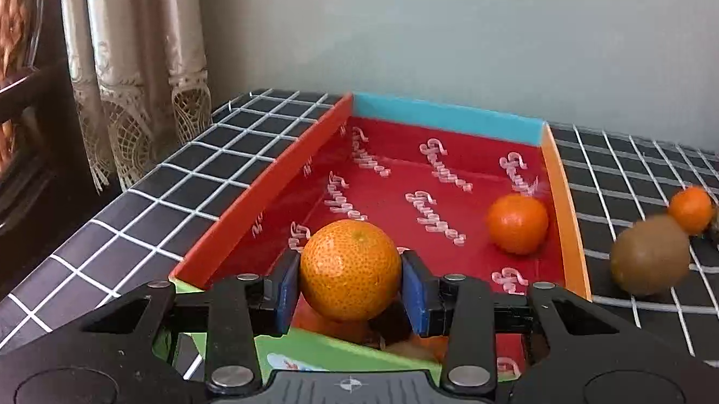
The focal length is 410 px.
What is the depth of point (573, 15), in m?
0.425
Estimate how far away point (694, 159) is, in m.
0.376
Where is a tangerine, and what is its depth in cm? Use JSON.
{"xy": [350, 261], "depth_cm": 13.0}
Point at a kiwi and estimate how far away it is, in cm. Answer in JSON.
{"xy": [650, 256], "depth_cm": 19.2}
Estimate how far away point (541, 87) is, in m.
0.477
